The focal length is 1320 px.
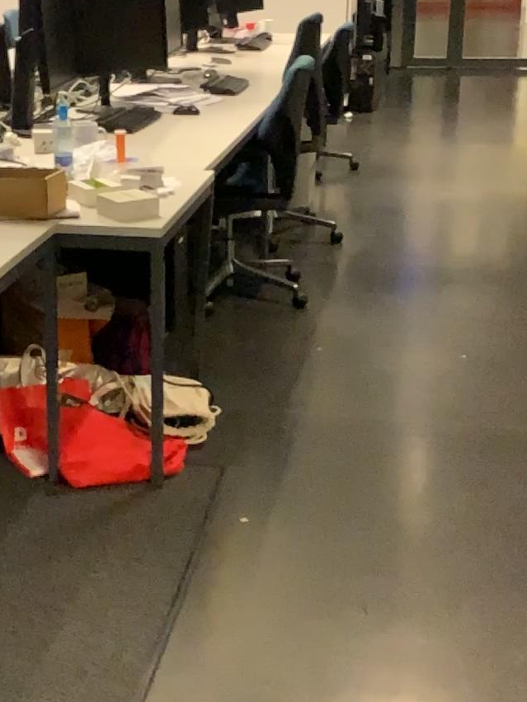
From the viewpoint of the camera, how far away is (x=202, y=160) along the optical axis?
431 cm

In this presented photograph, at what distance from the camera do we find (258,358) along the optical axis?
4650 mm

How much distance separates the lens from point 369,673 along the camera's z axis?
9.06 feet

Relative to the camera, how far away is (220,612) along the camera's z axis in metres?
2.99

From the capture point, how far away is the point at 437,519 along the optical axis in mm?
3474

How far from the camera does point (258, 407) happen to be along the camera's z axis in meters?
4.20

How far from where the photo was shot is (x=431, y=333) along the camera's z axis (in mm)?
4940

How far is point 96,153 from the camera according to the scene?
13.4 feet
